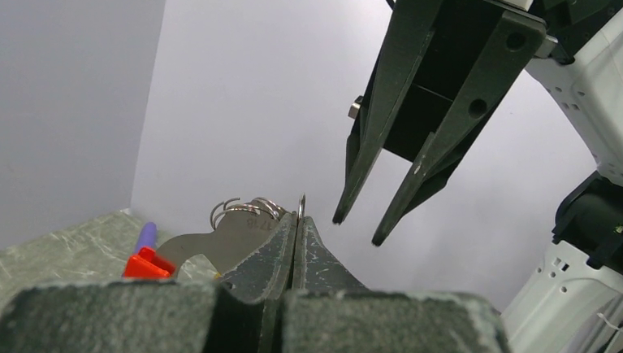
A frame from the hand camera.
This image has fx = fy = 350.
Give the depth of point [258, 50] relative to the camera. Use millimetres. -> About 703 mm from the camera.
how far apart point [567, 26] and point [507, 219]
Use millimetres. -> Close to 479 mm.
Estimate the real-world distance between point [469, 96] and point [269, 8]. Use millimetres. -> About 609 mm apart.
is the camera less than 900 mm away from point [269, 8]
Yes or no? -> yes
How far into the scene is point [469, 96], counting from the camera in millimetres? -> About 168 mm.
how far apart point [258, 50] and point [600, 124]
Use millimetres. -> I'd say 576 mm.
